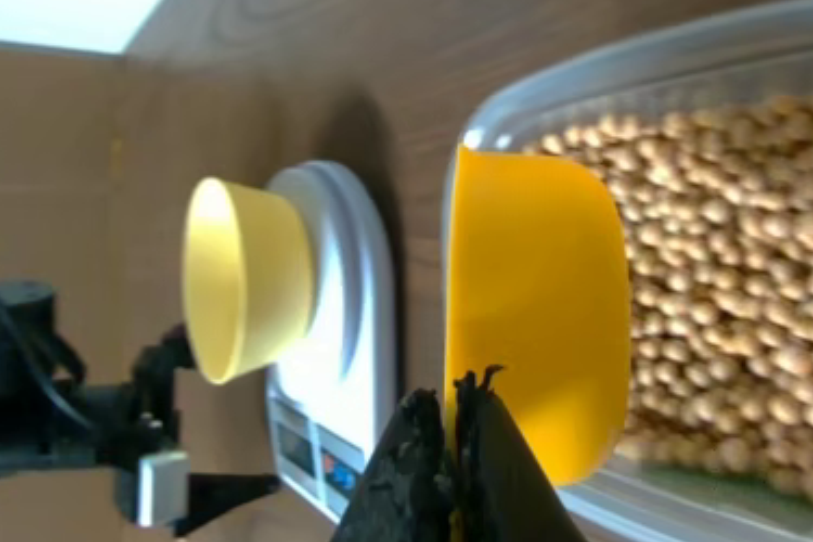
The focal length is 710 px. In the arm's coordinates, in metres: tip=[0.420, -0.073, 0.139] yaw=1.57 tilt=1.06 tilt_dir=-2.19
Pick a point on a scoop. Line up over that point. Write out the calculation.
Scoop: pixel (536, 248)
Spot straight below the gripper: (584, 434)
Gap right in the image ~ -0.005 m
Gap up in the image ~ 0.029 m
Image right, in the arm's axes = (cos(yaw), sin(yaw)) = (cos(1.57), sin(1.57)) = (0.001, 1.000)
Image up, in the arm's axes = (-sin(yaw), cos(yaw)) = (-1.000, 0.001)
Move = gap right * image right + gap up * image up = -0.005 * (0.001, 1.000) + 0.029 * (-1.000, 0.001) = (-0.029, -0.005) m
Goal = tip + move = (0.420, -0.073) + (-0.029, -0.005) = (0.391, -0.078) m
Distance to move = sqrt((-0.029)**2 + (-0.005)**2) = 0.029 m
Lined up to begin with (within 0.02 m)? 0.029 >= 0.02, so no
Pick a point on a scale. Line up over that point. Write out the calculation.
Scale: pixel (330, 384)
Spot straight below the gripper: (584, 434)
Gap right in the image ~ -0.292 m
Gap up in the image ~ -0.037 m (as if seen from straight overhead; perspective puts the point's pixel above the landing spot)
Image right, in the arm's axes = (cos(yaw), sin(yaw)) = (cos(1.57), sin(1.57)) = (0.001, 1.000)
Image up, in the arm's axes = (-sin(yaw), cos(yaw)) = (-1.000, 0.001)
Move = gap right * image right + gap up * image up = -0.292 * (0.001, 1.000) + (-0.037) * (-1.000, 0.001) = (0.037, -0.292) m
Goal = tip + move = (0.420, -0.073) + (0.037, -0.292) = (0.457, -0.365) m
Distance to move = sqrt(0.037**2 + (-0.292)**2) = 0.294 m
Lined up to begin with (within 0.02 m)? 0.294 >= 0.02, so no
